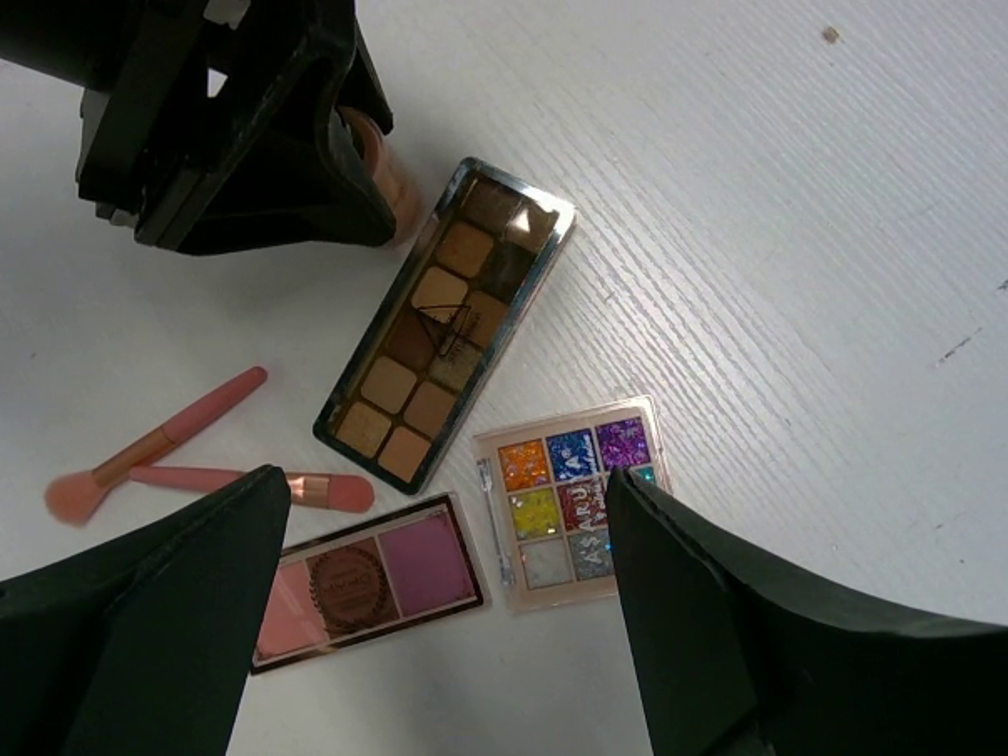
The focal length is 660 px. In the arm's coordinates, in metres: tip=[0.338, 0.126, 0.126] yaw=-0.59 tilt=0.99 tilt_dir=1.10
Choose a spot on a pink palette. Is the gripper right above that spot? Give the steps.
Pink palette: pixel (393, 572)
Where the gripper would land: (506, 479)
Offset right in the image ≈ -0.046 m
Offset up in the image ≈ -0.038 m
Image right, in the arm's axes = (cos(yaw), sin(yaw)) = (cos(-0.59), sin(-0.59)) = (0.831, -0.556)
Image up, in the arm's axes = (-sin(yaw), cos(yaw)) = (0.556, 0.831)
Move = offset right * image right + offset up * image up = -0.046 * (0.831, -0.556) + (-0.038) * (0.556, 0.831) = (-0.059, -0.006) m
Target = tip + move = (0.338, 0.126) + (-0.059, -0.006) = (0.279, 0.120) m
Length of the move = sqrt((-0.059)^2 + (-0.006)^2) = 0.059 m
Lined up (within 0.02 m)? 0.059 >= 0.02, so no
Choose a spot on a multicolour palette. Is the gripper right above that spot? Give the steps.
Multicolour palette: pixel (545, 469)
Where the gripper would land: (506, 479)
Offset right in the image ≈ 0.015 m
Offset up in the image ≈ 0.004 m
Image right, in the arm's axes = (cos(yaw), sin(yaw)) = (cos(-0.59), sin(-0.59)) = (0.831, -0.556)
Image up, in the arm's axes = (-sin(yaw), cos(yaw)) = (0.556, 0.831)
Move = offset right * image right + offset up * image up = 0.015 * (0.831, -0.556) + 0.004 * (0.556, 0.831) = (0.015, -0.005) m
Target = tip + move = (0.338, 0.126) + (0.015, -0.005) = (0.353, 0.121) m
Length of the move = sqrt(0.015^2 + (-0.005)^2) = 0.016 m
Lined up (within 0.02 m)? 0.016 < 0.02, so yes
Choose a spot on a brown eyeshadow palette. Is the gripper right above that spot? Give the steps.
Brown eyeshadow palette: pixel (485, 250)
Where the gripper would land: (506, 479)
Offset right in the image ≈ -0.009 m
Offset up in the image ≈ 0.090 m
Image right, in the arm's axes = (cos(yaw), sin(yaw)) = (cos(-0.59), sin(-0.59)) = (0.831, -0.556)
Image up, in the arm's axes = (-sin(yaw), cos(yaw)) = (0.556, 0.831)
Move = offset right * image right + offset up * image up = -0.009 * (0.831, -0.556) + 0.090 * (0.556, 0.831) = (0.043, 0.080) m
Target = tip + move = (0.338, 0.126) + (0.043, 0.080) = (0.381, 0.206) m
Length of the move = sqrt(0.043^2 + 0.080^2) = 0.091 m
Lined up (within 0.02 m)? 0.091 >= 0.02, so no
